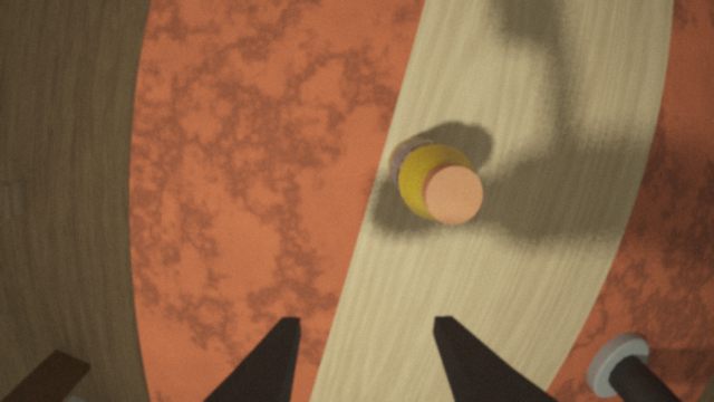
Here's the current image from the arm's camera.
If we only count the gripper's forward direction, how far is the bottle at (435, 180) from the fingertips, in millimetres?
37 mm
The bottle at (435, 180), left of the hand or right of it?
right
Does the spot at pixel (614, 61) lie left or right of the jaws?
right
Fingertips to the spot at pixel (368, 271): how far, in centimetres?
16.0 cm
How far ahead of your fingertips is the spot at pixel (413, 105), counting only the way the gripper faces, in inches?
6.1 in
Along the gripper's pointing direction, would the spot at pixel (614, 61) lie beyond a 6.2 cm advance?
yes
